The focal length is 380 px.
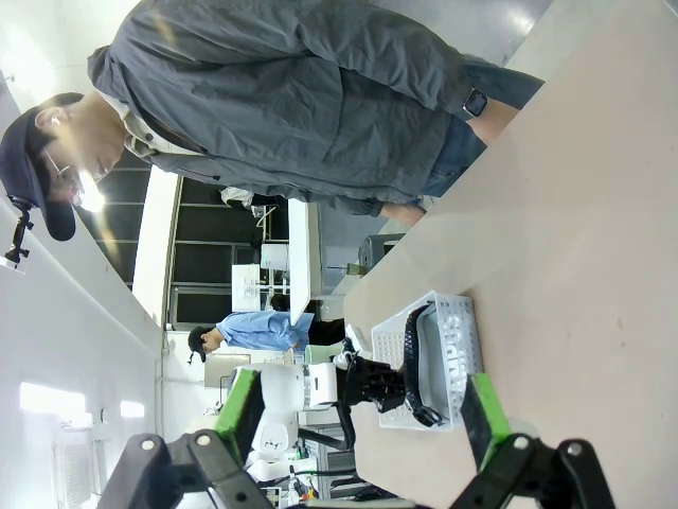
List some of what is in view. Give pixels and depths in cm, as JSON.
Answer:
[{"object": "basket", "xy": [450, 355], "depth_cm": 53.3}]

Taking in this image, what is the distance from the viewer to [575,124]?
367 mm

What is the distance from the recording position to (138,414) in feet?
12.45

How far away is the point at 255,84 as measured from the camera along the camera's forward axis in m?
0.54

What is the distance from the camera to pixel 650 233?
279mm

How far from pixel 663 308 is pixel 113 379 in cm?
405.2

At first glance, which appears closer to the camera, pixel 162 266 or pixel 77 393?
pixel 77 393

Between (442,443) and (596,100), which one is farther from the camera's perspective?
(442,443)

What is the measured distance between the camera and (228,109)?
1.832 feet

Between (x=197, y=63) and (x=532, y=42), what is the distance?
150.4cm

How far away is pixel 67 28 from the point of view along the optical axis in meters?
2.73

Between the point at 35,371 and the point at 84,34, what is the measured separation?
3370mm

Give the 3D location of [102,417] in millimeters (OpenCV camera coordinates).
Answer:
(-2127, 1388, 2788)

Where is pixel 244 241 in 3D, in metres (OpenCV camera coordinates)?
(-1.415, -0.310, 5.574)

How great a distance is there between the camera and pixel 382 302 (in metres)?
0.93

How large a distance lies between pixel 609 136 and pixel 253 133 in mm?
521

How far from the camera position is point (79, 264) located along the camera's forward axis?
2.64 metres

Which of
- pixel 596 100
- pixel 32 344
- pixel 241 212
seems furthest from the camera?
pixel 241 212
